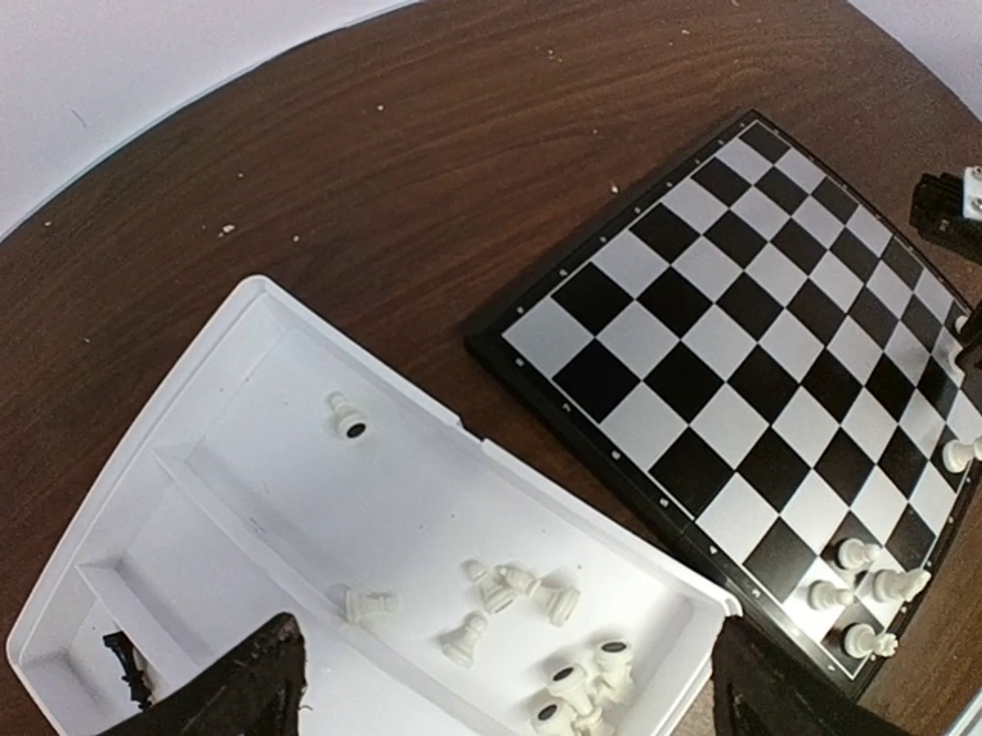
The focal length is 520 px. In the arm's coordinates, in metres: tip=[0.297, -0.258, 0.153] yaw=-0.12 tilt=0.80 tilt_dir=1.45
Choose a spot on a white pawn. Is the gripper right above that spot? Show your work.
White pawn: pixel (458, 647)
Spot straight below the gripper: (509, 609)
Error right in the image: about -0.023 m
Error up in the image: about -0.018 m
Image right, in the arm's axes = (cos(yaw), sin(yaw)) = (cos(-0.12), sin(-0.12)) = (0.993, -0.120)
Image up, in the arm's axes = (-sin(yaw), cos(yaw)) = (0.120, 0.993)
Move = error right * image right + error up * image up = -0.023 * (0.993, -0.120) + (-0.018) * (0.120, 0.993) = (-0.025, -0.015) m
New position = tip + move = (0.297, -0.258) + (-0.025, -0.015) = (0.272, -0.273) m
Length of the move = sqrt((-0.025)^2 + (-0.015)^2) = 0.029 m
Lined up (within 0.02 m)? 0.029 >= 0.02, so no
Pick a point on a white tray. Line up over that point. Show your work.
White tray: pixel (230, 514)
Spot straight below the gripper: (509, 609)
Error right in the image: about -0.140 m
Error up in the image: about 0.036 m
Image right, in the arm's axes = (cos(yaw), sin(yaw)) = (cos(-0.12), sin(-0.12)) = (0.993, -0.120)
Image up, in the arm's axes = (-sin(yaw), cos(yaw)) = (0.120, 0.993)
Move = error right * image right + error up * image up = -0.140 * (0.993, -0.120) + 0.036 * (0.120, 0.993) = (-0.135, 0.053) m
New position = tip + move = (0.297, -0.258) + (-0.135, 0.053) = (0.162, -0.205) m
Length of the move = sqrt((-0.135)^2 + 0.053^2) = 0.145 m
Lined up before moving (within 0.02 m)? 0.145 >= 0.02, so no
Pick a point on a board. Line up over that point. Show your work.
Board: pixel (738, 344)
Spot straight below the gripper: (509, 609)
Error right in the image: about 0.120 m
Error up in the image: about 0.127 m
Image right, in the arm's axes = (cos(yaw), sin(yaw)) = (cos(-0.12), sin(-0.12)) = (0.993, -0.120)
Image up, in the arm's axes = (-sin(yaw), cos(yaw)) = (0.120, 0.993)
Move = error right * image right + error up * image up = 0.120 * (0.993, -0.120) + 0.127 * (0.120, 0.993) = (0.134, 0.112) m
New position = tip + move = (0.297, -0.258) + (0.134, 0.112) = (0.431, -0.146) m
Length of the move = sqrt(0.134^2 + 0.112^2) = 0.175 m
Lined up before moving (within 0.02 m)? 0.175 >= 0.02, so no
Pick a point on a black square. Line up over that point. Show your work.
Black square: pixel (594, 379)
Spot straight below the gripper: (509, 609)
Error right in the image: about 0.040 m
Error up in the image: about 0.108 m
Image right, in the arm's axes = (cos(yaw), sin(yaw)) = (cos(-0.12), sin(-0.12)) = (0.993, -0.120)
Image up, in the arm's axes = (-sin(yaw), cos(yaw)) = (0.120, 0.993)
Move = error right * image right + error up * image up = 0.040 * (0.993, -0.120) + 0.108 * (0.120, 0.993) = (0.053, 0.102) m
New position = tip + move = (0.297, -0.258) + (0.053, 0.102) = (0.350, -0.156) m
Length of the move = sqrt(0.053^2 + 0.102^2) = 0.115 m
Lined up before moving (within 0.02 m)? 0.115 >= 0.02, so no
